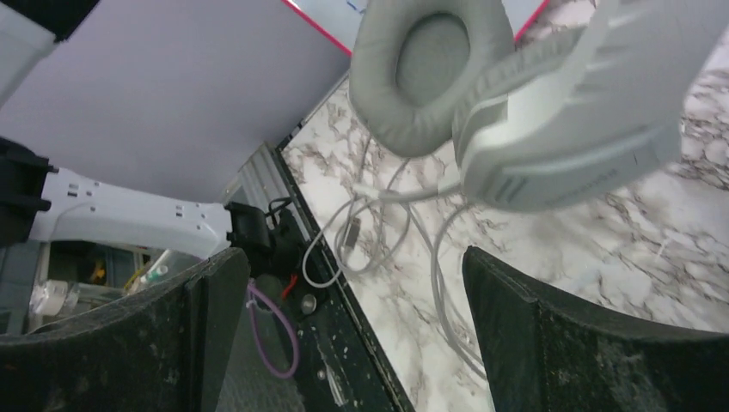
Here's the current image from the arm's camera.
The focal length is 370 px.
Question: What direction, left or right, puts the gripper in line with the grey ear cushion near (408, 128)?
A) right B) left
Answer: A

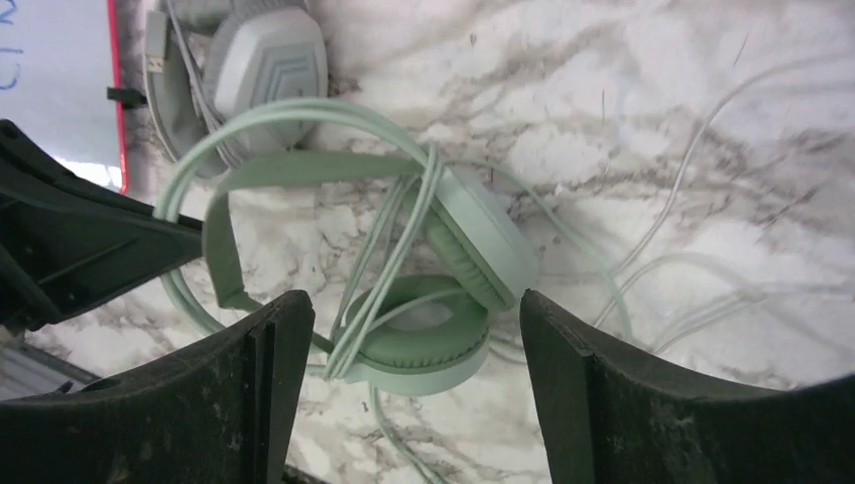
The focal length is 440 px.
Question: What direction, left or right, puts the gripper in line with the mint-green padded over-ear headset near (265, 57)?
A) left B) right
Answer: A

